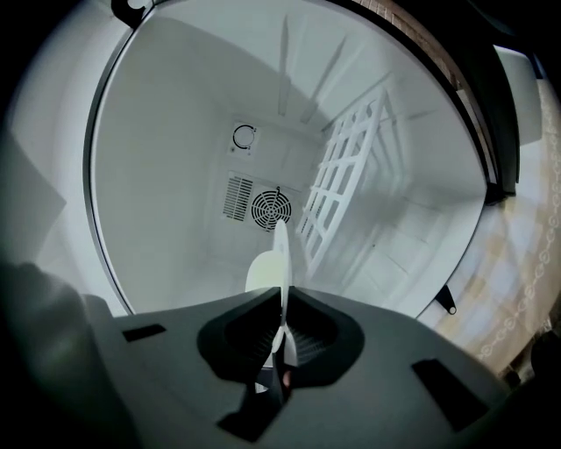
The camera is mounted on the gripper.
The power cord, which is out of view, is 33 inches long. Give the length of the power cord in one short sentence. The power cord is 33 inches long.
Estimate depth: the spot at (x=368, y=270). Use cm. roughly 27 centimetres
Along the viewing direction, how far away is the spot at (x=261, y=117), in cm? roughly 20 centimetres
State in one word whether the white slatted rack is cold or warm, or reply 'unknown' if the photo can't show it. Unknown
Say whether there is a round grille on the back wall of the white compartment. Yes, there is a round grille on the back wall.
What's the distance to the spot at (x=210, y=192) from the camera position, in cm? roughly 25 centimetres
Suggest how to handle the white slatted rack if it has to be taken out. Grip its frame and slide gently.
